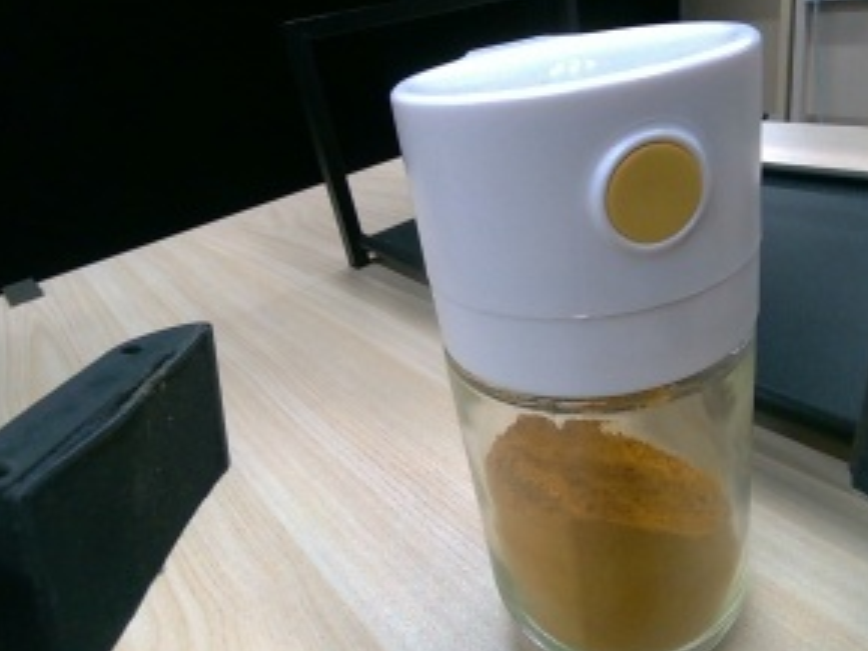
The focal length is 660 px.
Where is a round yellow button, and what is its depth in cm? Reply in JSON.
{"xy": [653, 193], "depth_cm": 9.2}
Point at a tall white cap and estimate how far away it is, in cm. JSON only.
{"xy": [581, 202], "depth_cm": 9.2}
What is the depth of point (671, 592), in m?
0.13
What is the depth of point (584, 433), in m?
0.11
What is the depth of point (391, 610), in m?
0.18
